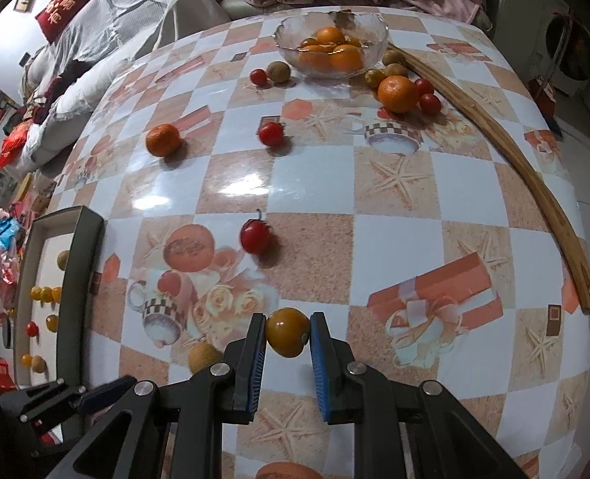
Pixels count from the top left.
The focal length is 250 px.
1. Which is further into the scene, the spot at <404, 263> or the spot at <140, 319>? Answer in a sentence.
My answer is the spot at <140, 319>.
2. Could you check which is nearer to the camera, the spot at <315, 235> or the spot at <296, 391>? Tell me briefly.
Looks like the spot at <296, 391>.
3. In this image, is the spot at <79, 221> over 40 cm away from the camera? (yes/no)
No.
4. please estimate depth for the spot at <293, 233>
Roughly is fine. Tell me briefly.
Around 18 cm.
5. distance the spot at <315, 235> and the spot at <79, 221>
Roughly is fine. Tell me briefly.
About 25 cm, straight-line.
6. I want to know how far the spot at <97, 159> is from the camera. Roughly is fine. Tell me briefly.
Approximately 29 cm.
